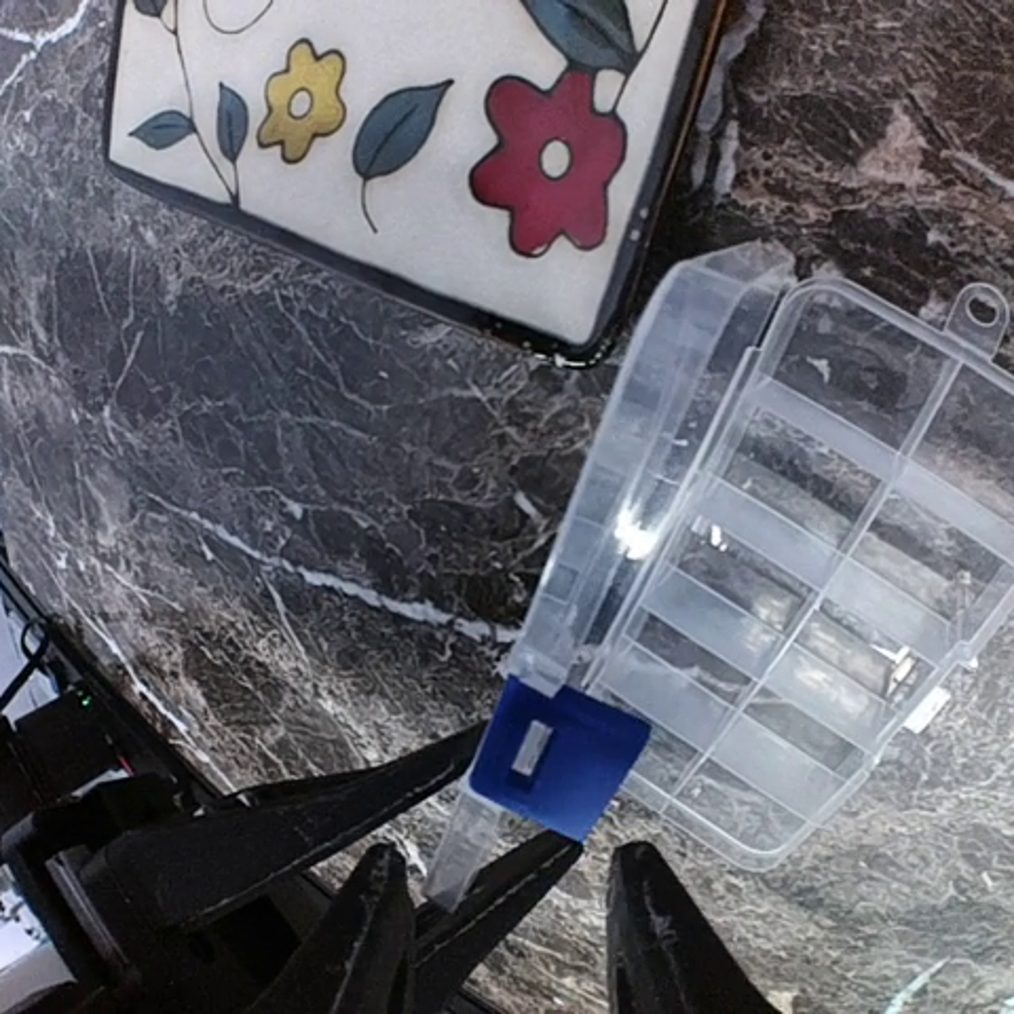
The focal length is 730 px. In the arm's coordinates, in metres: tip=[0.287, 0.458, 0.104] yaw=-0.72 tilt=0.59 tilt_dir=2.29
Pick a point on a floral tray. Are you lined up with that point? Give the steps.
Floral tray: pixel (465, 157)
Where the gripper would land: (720, 615)
Gap right in the picture ≈ -0.059 m
Gap up in the picture ≈ 0.101 m
Picture right, in the arm's axes = (cos(yaw), sin(yaw)) = (cos(-0.72), sin(-0.72)) = (0.752, -0.659)
Picture up, in the arm's axes = (-sin(yaw), cos(yaw)) = (0.659, 0.752)
Move = gap right × picture right + gap up × picture up = -0.059 × (0.752, -0.659) + 0.101 × (0.659, 0.752) = (0.022, 0.115) m
Goal = tip + move = (0.287, 0.458) + (0.022, 0.115) = (0.309, 0.573) m
Length of the move = √(0.022² + 0.115²) = 0.117 m
Lined up (within 0.02 m)? 0.117 ≥ 0.02, so no
